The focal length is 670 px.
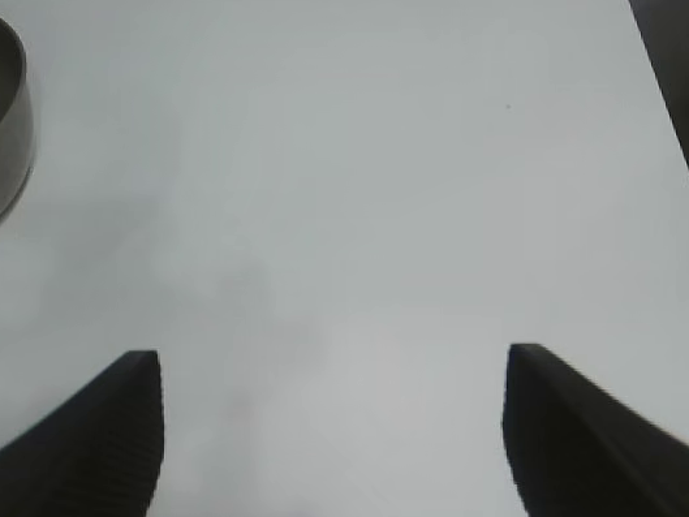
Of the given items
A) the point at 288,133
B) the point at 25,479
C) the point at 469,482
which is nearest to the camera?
the point at 25,479

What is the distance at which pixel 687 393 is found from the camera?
0.35m

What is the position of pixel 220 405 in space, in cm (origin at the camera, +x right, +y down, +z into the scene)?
(-6.1, 7.3, 33.3)

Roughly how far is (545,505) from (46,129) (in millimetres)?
444

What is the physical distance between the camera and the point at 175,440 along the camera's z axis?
0.32 meters

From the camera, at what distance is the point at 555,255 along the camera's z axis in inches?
15.78

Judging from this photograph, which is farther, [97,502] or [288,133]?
[288,133]

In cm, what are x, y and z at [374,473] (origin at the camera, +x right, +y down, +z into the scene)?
(1.4, 9.9, 31.5)

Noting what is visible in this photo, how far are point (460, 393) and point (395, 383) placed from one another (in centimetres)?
3.3

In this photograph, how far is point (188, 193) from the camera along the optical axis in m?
0.42

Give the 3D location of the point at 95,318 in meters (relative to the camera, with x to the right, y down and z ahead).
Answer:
(-0.135, 0.033, 0.362)

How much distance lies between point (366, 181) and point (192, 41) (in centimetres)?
21.2

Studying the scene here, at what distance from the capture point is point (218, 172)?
437 millimetres

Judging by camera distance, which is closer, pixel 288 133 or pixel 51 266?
pixel 51 266

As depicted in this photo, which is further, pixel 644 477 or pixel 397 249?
pixel 397 249

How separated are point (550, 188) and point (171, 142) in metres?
0.26

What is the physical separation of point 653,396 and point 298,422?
17.6cm

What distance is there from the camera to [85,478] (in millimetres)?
87

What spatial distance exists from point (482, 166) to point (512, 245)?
0.07 metres

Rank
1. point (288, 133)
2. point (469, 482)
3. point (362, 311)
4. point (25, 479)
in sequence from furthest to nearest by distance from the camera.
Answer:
point (288, 133), point (362, 311), point (469, 482), point (25, 479)

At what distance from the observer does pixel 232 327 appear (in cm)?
36.2

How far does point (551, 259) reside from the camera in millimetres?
399

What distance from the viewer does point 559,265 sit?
0.40 metres
